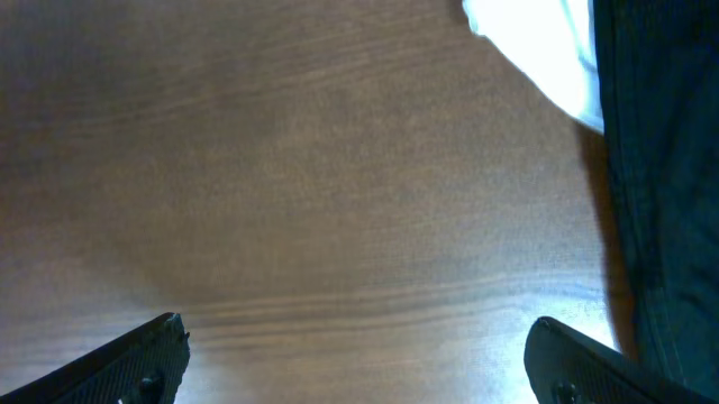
| the white garment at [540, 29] lateral offset from the jaws | 12 cm right |
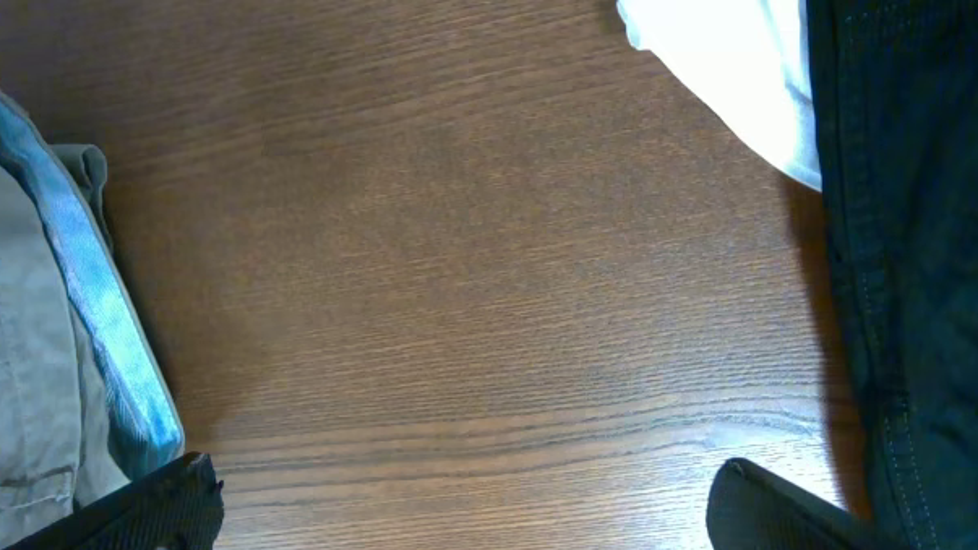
| the white garment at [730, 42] lateral offset from the jaws | 11 cm right |
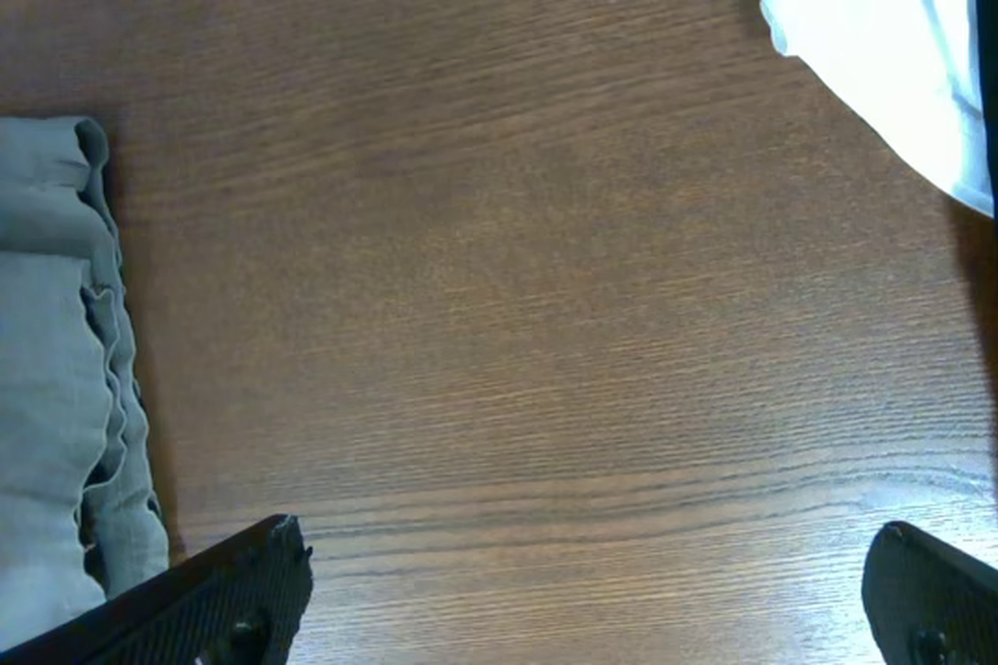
| the white garment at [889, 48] lateral offset from the jaws | 11 cm right |
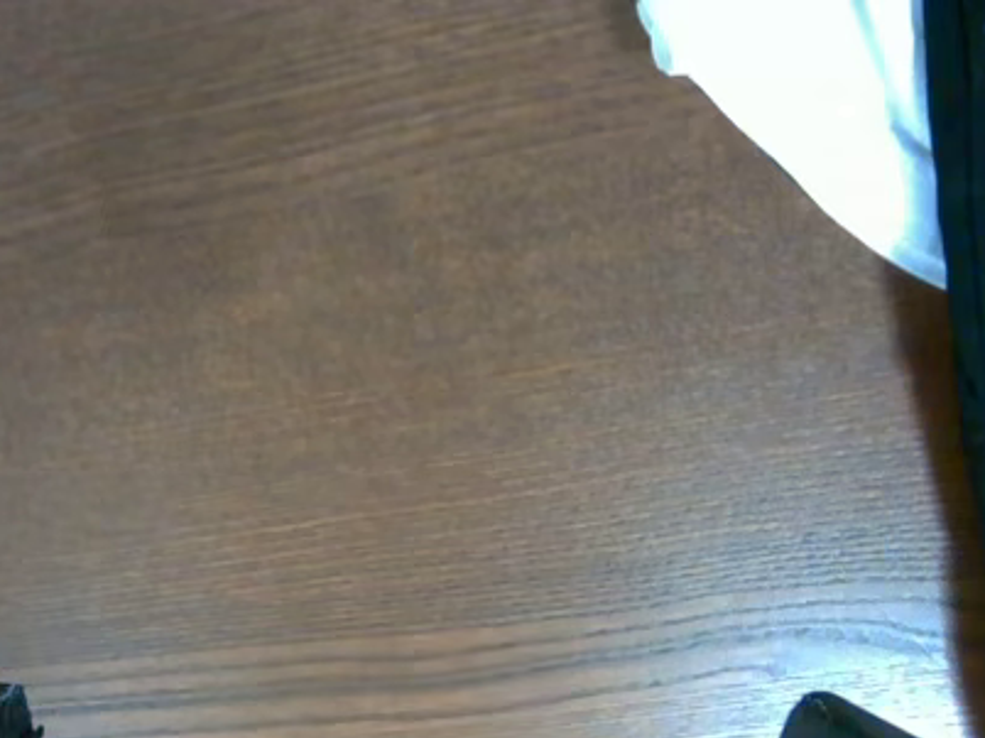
| the white garment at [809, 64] lateral offset from the jaws | 12 cm right |
